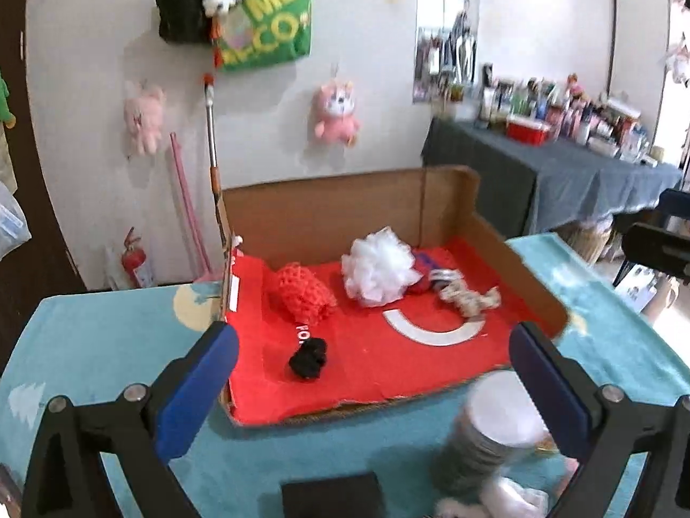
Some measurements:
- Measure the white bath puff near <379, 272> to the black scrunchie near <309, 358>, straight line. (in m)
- 0.133 m or so.
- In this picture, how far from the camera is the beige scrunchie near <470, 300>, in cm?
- The beige scrunchie near <470, 300> sits about 39.1 cm away.
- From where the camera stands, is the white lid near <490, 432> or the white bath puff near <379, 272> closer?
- That's the white lid.
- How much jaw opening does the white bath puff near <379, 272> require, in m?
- 0.093 m or so.
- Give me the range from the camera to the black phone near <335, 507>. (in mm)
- 156 mm, roughly.
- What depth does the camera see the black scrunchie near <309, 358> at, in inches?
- About 12.1 in from the camera.
